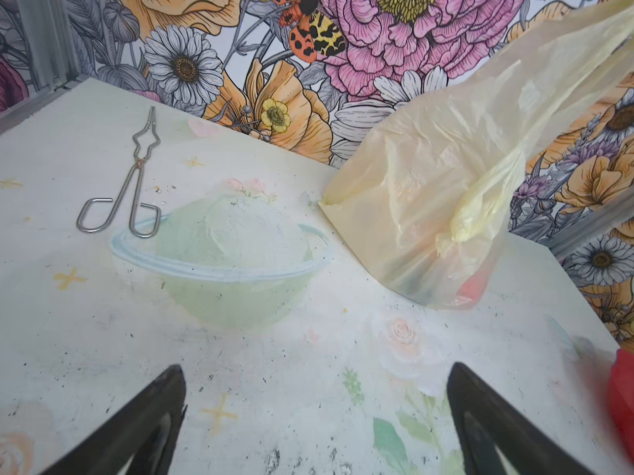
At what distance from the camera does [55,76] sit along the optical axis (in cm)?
43.8

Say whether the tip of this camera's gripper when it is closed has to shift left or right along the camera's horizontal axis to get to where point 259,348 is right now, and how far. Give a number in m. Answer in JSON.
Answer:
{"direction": "left", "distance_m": 0.060}

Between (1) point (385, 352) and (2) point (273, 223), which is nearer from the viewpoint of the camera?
(1) point (385, 352)

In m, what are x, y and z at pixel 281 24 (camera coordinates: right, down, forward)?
(-0.056, -0.318, 0.415)

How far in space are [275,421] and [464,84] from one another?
1.242 ft

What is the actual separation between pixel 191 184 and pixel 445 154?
1.119 ft

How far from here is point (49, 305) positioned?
239mm

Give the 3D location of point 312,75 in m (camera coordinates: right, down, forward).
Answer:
(-0.008, -0.271, 0.466)

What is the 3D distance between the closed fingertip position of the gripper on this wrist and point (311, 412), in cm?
20.7

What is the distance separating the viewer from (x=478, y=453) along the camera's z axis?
8.2 cm

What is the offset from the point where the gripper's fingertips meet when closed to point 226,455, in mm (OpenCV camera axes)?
(-74, 120, 130)

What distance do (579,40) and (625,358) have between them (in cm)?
50.3

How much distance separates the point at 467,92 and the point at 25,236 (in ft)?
1.55

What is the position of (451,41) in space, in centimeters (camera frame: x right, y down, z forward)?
(22.3, -30.3, 43.0)

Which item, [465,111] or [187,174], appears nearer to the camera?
[465,111]

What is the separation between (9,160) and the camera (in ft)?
0.99

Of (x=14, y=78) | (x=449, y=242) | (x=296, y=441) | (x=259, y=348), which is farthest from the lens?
(x=14, y=78)

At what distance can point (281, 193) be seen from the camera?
44.7 cm

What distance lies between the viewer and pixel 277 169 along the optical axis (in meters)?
0.48

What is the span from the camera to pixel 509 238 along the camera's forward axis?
2.237 feet

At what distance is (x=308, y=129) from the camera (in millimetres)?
537

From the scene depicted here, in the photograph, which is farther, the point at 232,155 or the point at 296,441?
the point at 232,155

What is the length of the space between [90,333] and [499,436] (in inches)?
11.81

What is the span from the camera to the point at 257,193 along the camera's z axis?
0.42 meters

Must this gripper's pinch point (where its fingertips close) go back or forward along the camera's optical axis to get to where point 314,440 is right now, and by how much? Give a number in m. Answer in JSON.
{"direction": "forward", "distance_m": 0.160}

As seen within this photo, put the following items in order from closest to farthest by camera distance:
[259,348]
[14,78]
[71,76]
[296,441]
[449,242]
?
[296,441], [259,348], [449,242], [14,78], [71,76]

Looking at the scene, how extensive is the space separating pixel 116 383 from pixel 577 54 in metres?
0.47
